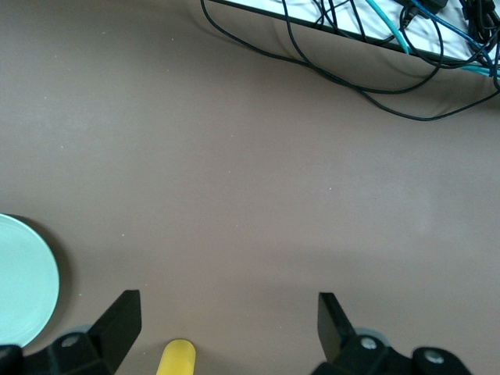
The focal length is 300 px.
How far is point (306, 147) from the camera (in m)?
0.470
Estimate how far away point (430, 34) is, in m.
0.499
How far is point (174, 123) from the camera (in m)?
0.445
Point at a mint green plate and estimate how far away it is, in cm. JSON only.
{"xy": [28, 267], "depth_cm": 41.4}
